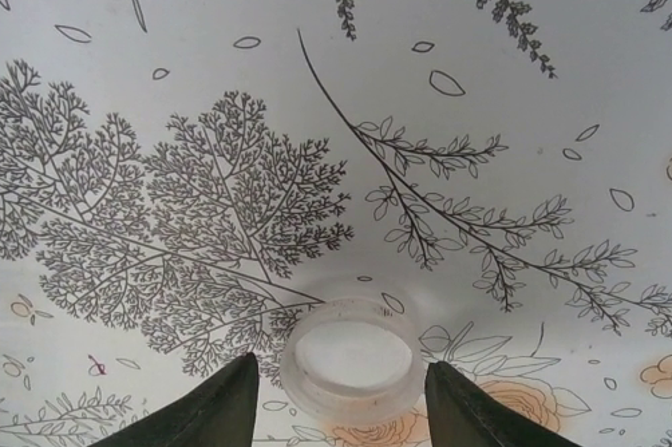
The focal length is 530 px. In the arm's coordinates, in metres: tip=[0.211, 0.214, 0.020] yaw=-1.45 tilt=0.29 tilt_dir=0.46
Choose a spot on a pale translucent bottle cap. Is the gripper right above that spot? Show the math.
Pale translucent bottle cap: at (354, 353)
Where the gripper would land: (343, 352)
Gap right in the picture ~ 0.004 m
Gap up in the picture ~ 0.000 m
Picture right, in the arm's axes = (cos(yaw), sin(yaw)) = (cos(-1.45), sin(-1.45)) = (0.121, -0.993)
Picture up, in the arm's axes = (-sin(yaw), cos(yaw)) = (0.993, 0.121)
Move = gap right * picture right + gap up * picture up = 0.004 * (0.121, -0.993) + 0.000 * (0.993, 0.121) = (0.000, -0.004) m
Target = tip + move = (0.211, 0.214) + (0.000, -0.004) = (0.211, 0.210) m
Distance to move = sqrt(0.000**2 + (-0.004)**2) = 0.004 m
Lined up (within 0.02 m)? 0.004 < 0.02, so yes
